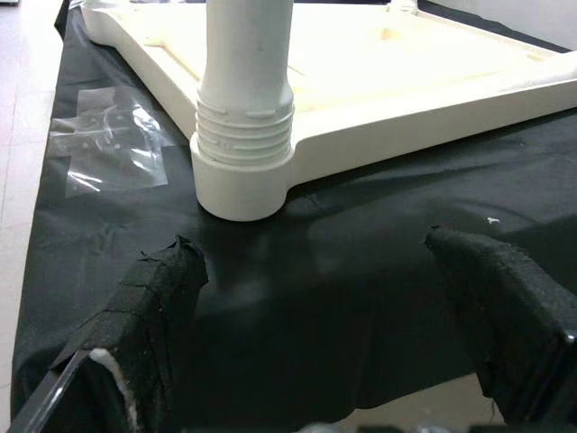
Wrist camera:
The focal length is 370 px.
Can you estimate how far the point at (x=533, y=359) is from the point at (x=397, y=299) in cm? Just the number. 12.5
Range to the point at (x=533, y=359) in cm? Just the number. 6.4
Let me know the depth of the point at (x=172, y=117). Measure in cm. Just the number. 27.4
Find the depth of the point at (x=128, y=350). Measure in cm. Just the number. 6.3
Say which is more distant from the camera: the point at (x=162, y=295) or the point at (x=190, y=219). point at (x=190, y=219)
Which sits closer to the camera, the point at (x=397, y=299) or the point at (x=163, y=108), in this frame? point at (x=397, y=299)
Between the point at (x=172, y=117) and the point at (x=190, y=219), how far is it in cm? Just the number. 11.4
